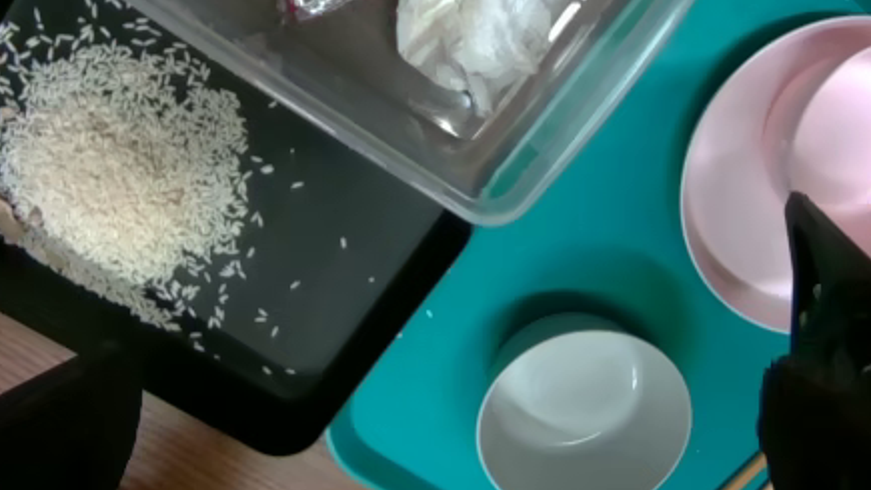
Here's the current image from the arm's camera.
[request] How far is the black tray @ (275, 415) from the fingertips, broken down into sideways, up-down and forward-back?
[reply] 10.6 centimetres to the left / 23.8 centimetres down / 20.5 centimetres forward
[request] Is the gripper going to be short of the teal tray @ (591, 255) even after moving 30 centimetres in the direction it points? Write 1 for yes and 0 for no.
[reply] 0
[request] Which way is the teal tray @ (591, 255) from the gripper, left or right?
[reply] right
